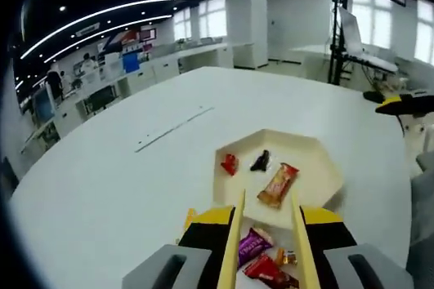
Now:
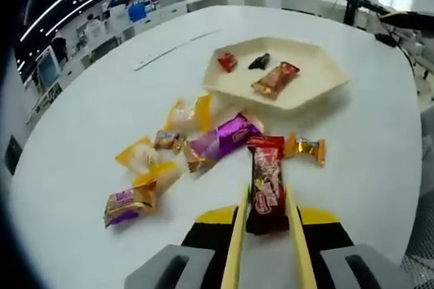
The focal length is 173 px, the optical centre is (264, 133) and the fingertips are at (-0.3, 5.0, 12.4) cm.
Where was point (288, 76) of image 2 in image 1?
[290, 180]
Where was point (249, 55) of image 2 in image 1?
[249, 152]
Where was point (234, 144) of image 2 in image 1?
[250, 258]
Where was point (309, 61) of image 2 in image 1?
[307, 156]
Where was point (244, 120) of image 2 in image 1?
[257, 237]
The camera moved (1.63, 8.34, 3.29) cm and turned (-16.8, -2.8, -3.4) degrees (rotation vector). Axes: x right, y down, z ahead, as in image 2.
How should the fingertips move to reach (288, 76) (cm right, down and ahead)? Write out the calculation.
Same point in image 1: (290, 180)
Lens distortion: too large to triangulate
Depth by eye ~ 24.2 cm
Right of the camera ~ 3.6 cm
Down from the camera ~ -8.4 cm
From the fingertips = (right, down, depth) - fingertips = (3.6, -8.4, 24.2) - (-0.3, 5.0, 12.4) = (3.9, -13.4, 11.8) cm
If I closed now, would that point be between the fingertips? no
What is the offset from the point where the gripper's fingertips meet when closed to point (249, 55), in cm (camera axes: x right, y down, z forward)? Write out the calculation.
Same point in image 1: (249, 152)
Lens distortion: too large to triangulate
Depth by eye ~ 30.4 cm
Right of the camera ~ -2.8 cm
Down from the camera ~ -14.8 cm
From the fingertips = (right, down, depth) - fingertips = (-2.8, -14.8, 30.4) - (-0.3, 5.0, 12.4) = (-2.5, -19.8, 18.0) cm
If I closed now, would that point be between the fingertips? no
